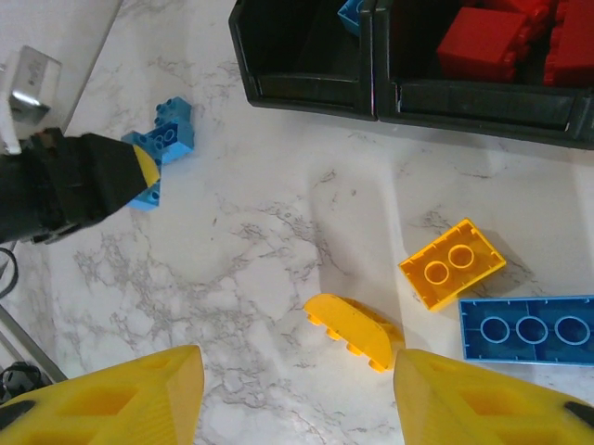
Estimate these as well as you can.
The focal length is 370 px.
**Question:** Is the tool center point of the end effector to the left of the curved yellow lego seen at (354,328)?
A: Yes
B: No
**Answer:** A: Yes

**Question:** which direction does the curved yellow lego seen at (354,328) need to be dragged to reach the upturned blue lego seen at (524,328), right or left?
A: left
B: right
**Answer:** B: right

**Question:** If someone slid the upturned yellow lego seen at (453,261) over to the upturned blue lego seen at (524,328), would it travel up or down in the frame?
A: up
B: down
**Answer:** B: down

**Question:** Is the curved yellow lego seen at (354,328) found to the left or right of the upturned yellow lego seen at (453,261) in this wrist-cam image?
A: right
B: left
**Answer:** B: left

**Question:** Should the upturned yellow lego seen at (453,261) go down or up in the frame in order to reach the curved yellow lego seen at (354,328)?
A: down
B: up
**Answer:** A: down

